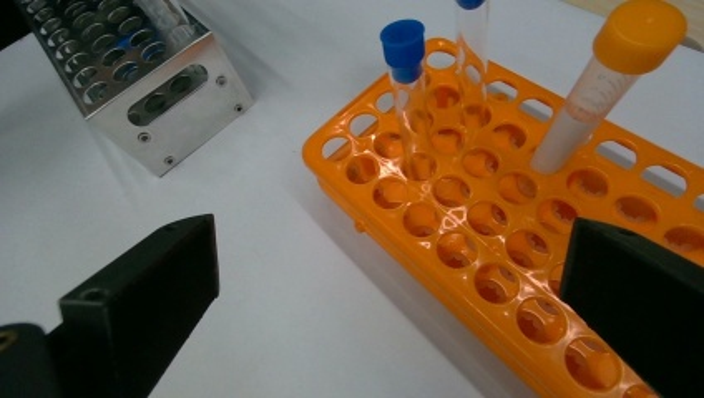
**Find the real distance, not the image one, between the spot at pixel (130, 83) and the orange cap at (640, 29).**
0.269 metres.

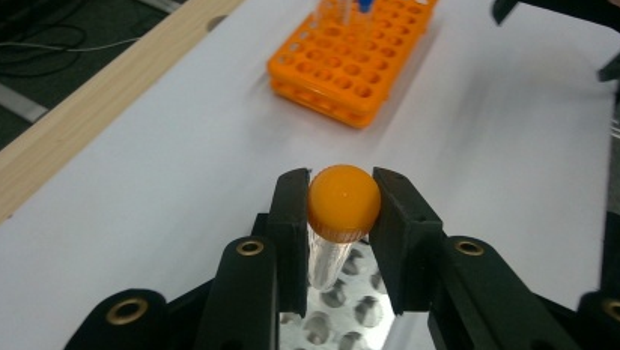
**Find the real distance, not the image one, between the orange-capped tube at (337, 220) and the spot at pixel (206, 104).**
0.331 metres.

